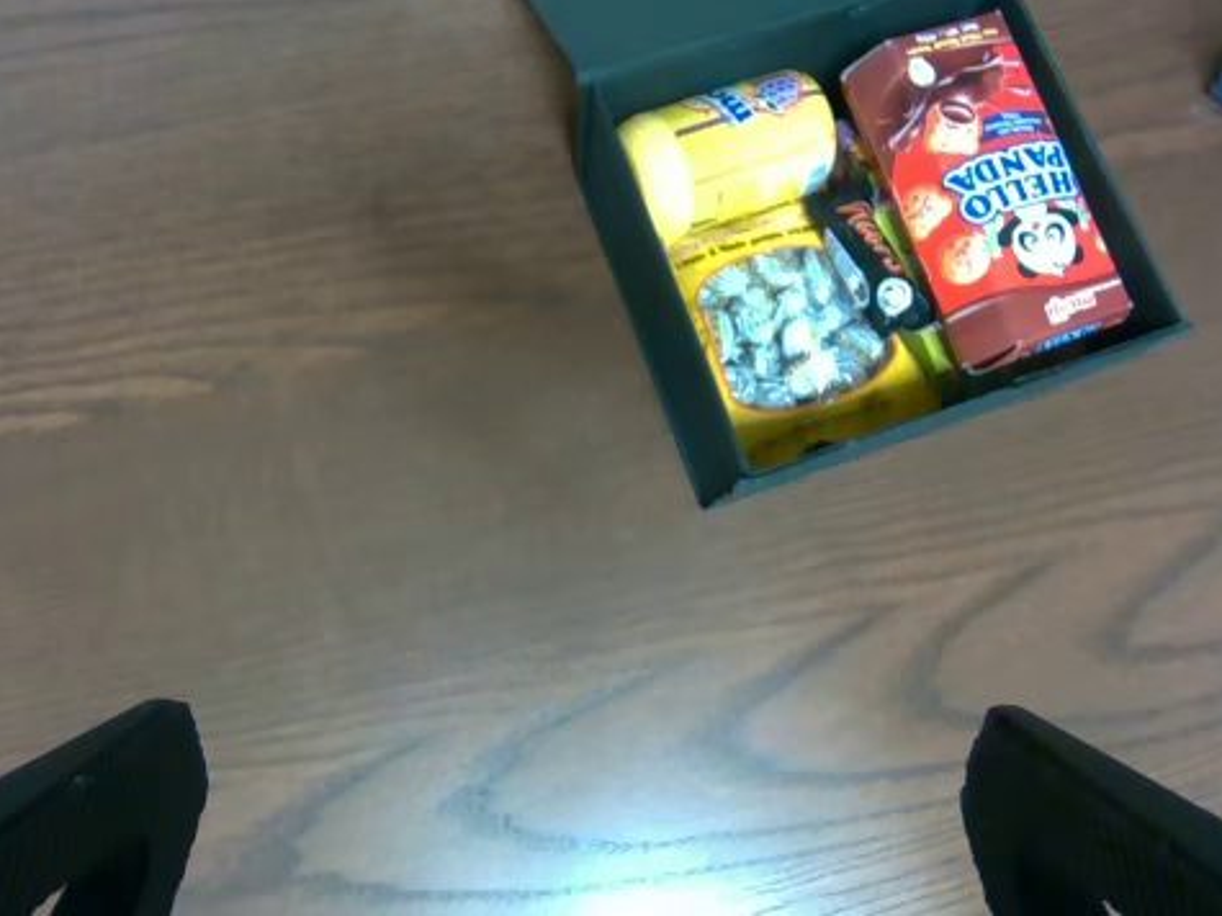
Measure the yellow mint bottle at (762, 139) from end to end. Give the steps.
True size: about 9.0 cm
Edge pixels: (640, 184), (831, 115)
Size in the image = sqrt((831 - 640)^2 + (184 - 115)^2) = 203 px
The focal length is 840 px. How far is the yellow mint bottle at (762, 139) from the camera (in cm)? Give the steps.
Distance from the camera = focal length * true size / size in the image = 840 * 9.0 / 203 = 37.2 cm
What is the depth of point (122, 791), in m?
0.080
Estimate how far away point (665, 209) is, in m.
0.357
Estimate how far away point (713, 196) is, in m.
0.359
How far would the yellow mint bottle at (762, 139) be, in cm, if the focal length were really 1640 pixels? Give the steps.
Distance from the camera = focal length * true size / size in the image = 1640 * 9.0 / 203 = 72.7 cm
